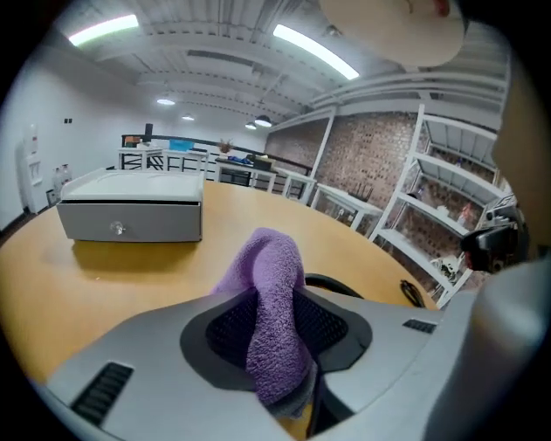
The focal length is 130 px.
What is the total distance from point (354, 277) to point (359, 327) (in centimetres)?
19.4

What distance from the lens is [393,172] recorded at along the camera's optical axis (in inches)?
57.20

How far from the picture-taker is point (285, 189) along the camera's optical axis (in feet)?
6.80

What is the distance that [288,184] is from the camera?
2036 millimetres

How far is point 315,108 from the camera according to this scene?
2666 millimetres

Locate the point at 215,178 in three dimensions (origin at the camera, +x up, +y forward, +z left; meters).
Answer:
(0.485, 1.407, 0.695)

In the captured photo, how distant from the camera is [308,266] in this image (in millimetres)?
214

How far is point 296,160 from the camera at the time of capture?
12.247 feet

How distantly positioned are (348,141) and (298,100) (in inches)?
77.70

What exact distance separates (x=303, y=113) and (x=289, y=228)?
455.6cm

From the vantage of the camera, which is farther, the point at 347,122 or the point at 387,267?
the point at 347,122

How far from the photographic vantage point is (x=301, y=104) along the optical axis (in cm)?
306.9

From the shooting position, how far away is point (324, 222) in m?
0.43

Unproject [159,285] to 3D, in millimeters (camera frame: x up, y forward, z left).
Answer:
(-72, 109, 128)

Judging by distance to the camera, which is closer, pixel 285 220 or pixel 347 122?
pixel 285 220

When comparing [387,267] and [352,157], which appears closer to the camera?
[387,267]

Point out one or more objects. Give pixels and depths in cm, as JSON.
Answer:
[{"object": "purple cloth", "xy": [276, 312], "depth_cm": 8.5}]

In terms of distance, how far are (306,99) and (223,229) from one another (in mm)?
3949
